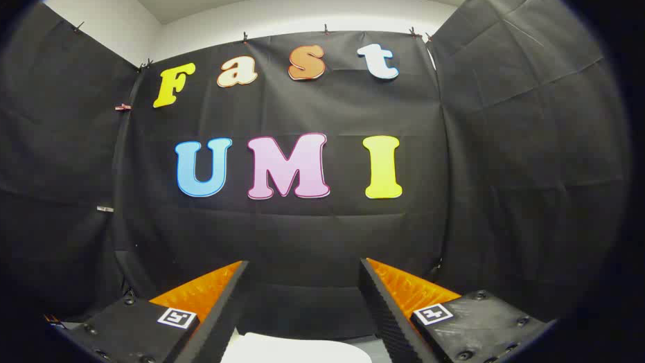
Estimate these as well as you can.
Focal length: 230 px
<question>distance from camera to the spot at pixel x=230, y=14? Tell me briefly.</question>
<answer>From the viewpoint of this photo, the spot at pixel x=230, y=14 is 138.3 centimeters away.</answer>
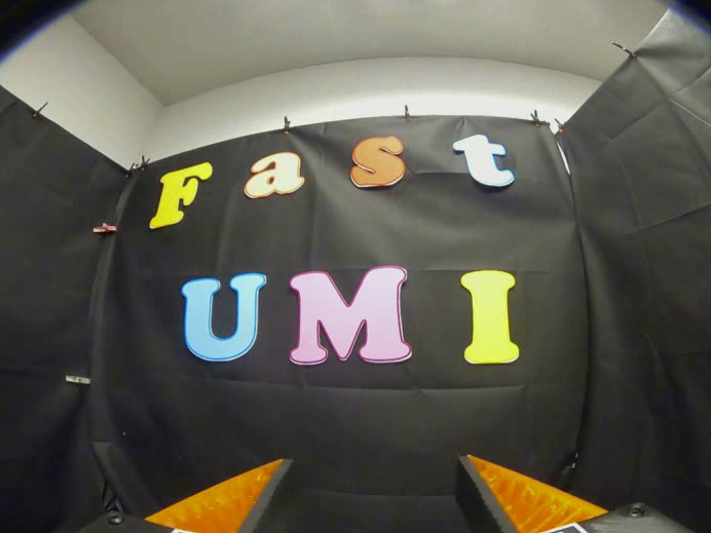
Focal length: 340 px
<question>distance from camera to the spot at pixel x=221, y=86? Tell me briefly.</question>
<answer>From the viewpoint of this photo, the spot at pixel x=221, y=86 is 205.4 centimeters away.</answer>
